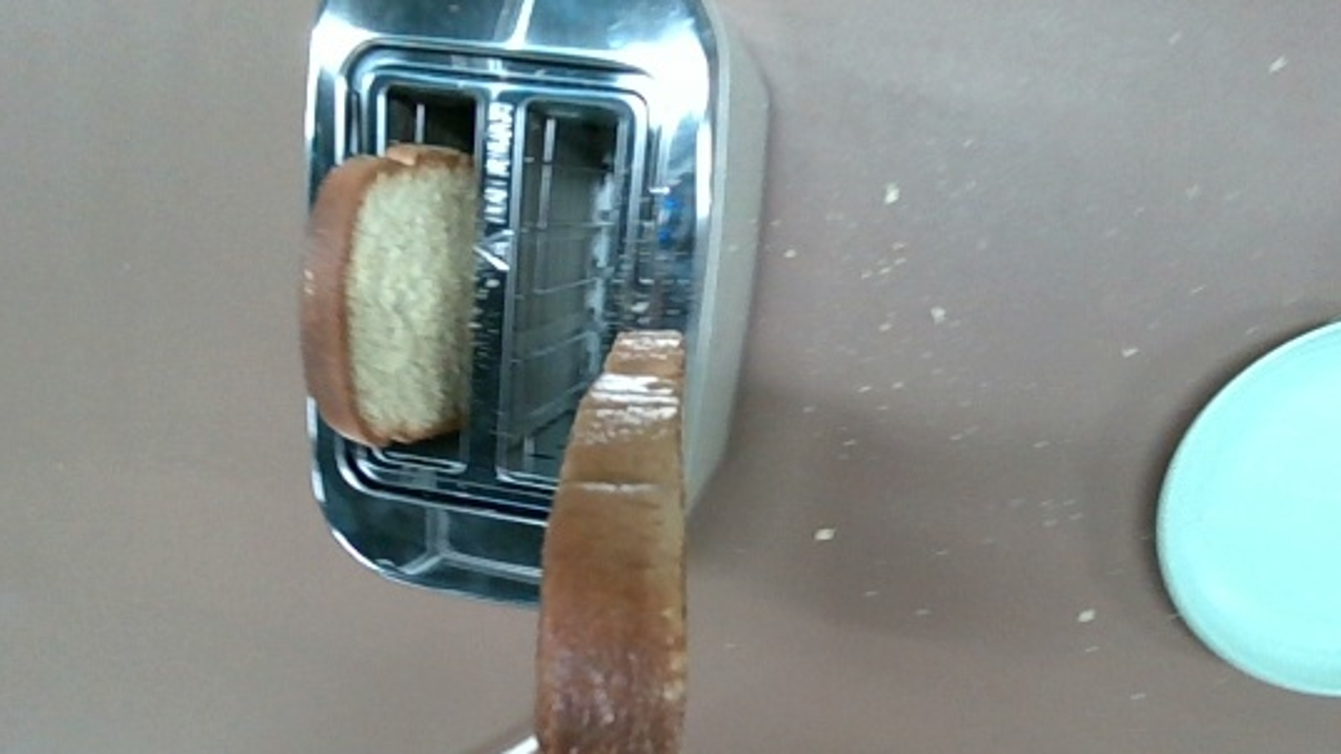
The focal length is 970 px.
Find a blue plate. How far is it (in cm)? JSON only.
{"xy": [1312, 498], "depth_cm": 49.1}
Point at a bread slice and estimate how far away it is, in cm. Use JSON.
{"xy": [613, 660], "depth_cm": 11.7}
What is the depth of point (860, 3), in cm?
46.4
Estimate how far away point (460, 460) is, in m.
0.374
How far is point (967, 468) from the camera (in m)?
0.523
